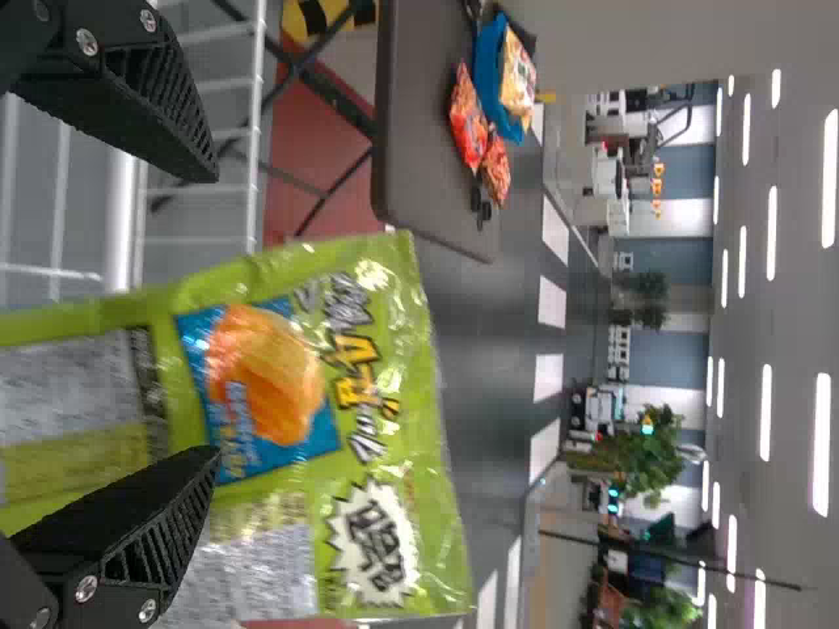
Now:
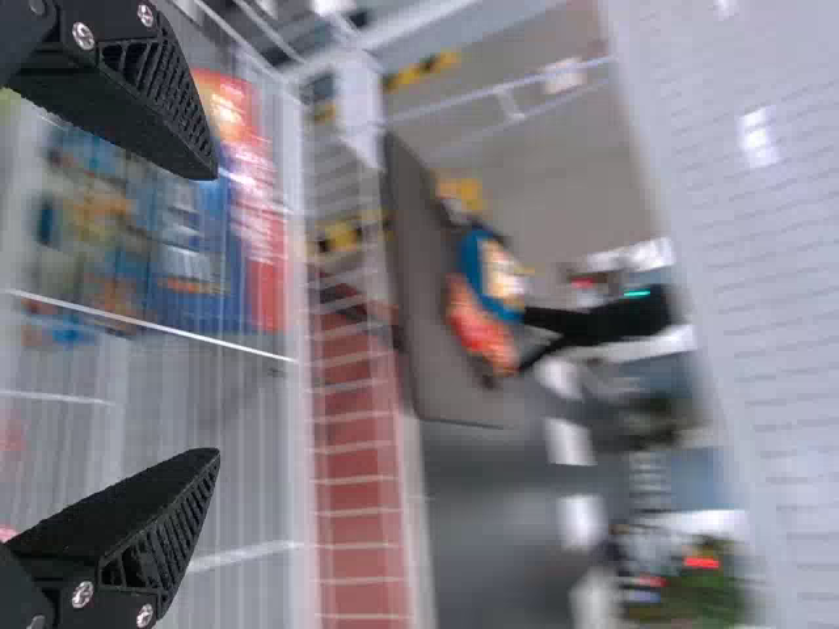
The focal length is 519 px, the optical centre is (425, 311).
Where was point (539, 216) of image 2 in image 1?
[580, 23]
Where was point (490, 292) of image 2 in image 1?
[504, 99]
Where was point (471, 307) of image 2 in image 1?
[476, 110]
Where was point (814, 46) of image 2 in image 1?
out of view
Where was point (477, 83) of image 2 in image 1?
out of view
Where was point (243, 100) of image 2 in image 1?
out of view
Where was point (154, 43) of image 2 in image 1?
on the gripper
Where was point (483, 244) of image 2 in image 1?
[507, 34]
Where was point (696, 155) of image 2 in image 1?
out of view
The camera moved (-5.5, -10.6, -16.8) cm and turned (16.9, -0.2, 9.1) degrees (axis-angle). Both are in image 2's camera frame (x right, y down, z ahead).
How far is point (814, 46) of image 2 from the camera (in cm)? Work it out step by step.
Same point in image 1: out of view, so can't triangulate
Depth by eye ≈ 36.7 cm
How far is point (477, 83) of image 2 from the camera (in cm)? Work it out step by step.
Same point in image 1: out of view, so can't triangulate
Depth by eye ≈ 193.7 cm
